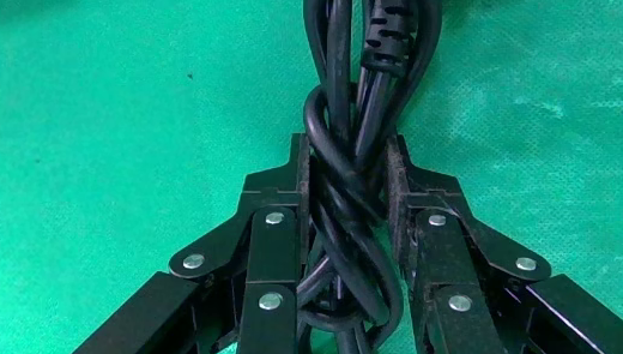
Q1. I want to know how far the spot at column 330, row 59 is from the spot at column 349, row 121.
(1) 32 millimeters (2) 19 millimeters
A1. (2) 19 millimeters

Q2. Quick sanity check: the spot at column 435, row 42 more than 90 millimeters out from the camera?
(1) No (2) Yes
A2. (2) Yes

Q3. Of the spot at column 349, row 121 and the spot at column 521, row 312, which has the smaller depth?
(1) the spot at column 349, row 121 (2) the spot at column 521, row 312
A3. (2) the spot at column 521, row 312

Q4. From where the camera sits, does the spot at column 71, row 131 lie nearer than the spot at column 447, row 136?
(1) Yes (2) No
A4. (2) No

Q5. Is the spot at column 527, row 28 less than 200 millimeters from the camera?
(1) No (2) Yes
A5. (2) Yes

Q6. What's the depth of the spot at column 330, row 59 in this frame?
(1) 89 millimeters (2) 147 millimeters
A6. (2) 147 millimeters

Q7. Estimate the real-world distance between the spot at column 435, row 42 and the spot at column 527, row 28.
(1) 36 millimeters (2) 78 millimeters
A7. (1) 36 millimeters

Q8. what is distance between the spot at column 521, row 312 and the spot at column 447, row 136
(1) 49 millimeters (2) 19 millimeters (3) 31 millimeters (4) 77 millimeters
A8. (4) 77 millimeters

